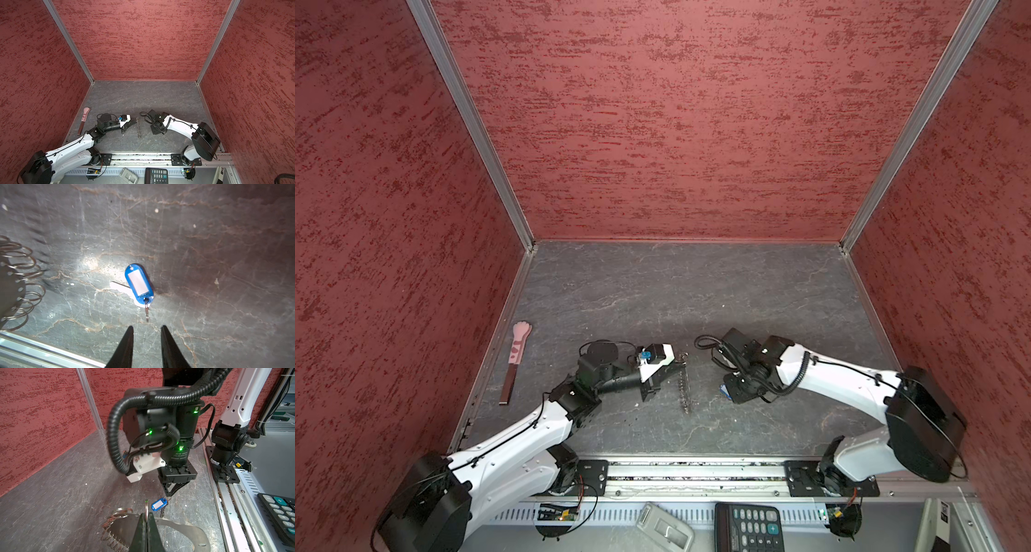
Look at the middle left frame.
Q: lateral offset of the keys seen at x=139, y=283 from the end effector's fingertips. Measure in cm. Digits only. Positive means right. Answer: -0.9
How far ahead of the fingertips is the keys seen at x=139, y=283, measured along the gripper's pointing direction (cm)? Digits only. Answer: 4.0
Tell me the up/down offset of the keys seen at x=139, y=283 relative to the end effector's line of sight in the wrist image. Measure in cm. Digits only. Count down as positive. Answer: -2.6
